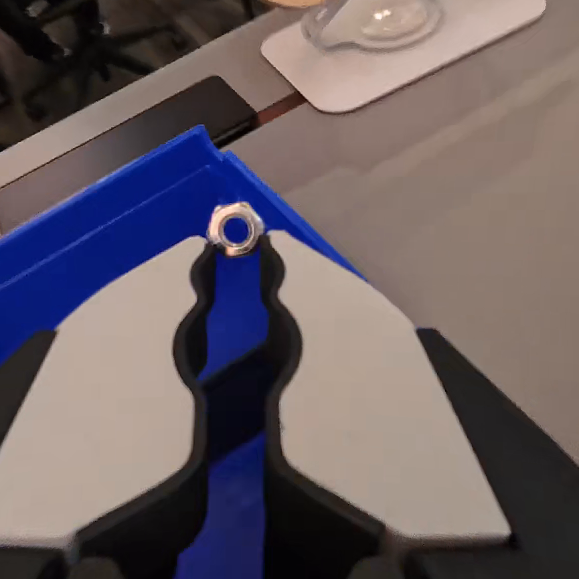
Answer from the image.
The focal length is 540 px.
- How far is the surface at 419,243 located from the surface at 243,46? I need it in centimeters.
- I'd say 33 centimeters.
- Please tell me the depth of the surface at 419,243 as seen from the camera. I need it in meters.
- Somewhere near 0.36 meters.
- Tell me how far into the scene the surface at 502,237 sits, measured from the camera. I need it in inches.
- The depth is 14 inches.
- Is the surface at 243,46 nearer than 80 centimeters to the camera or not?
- Yes.
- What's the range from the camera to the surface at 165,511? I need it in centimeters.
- Roughly 7 centimeters from the viewpoint.
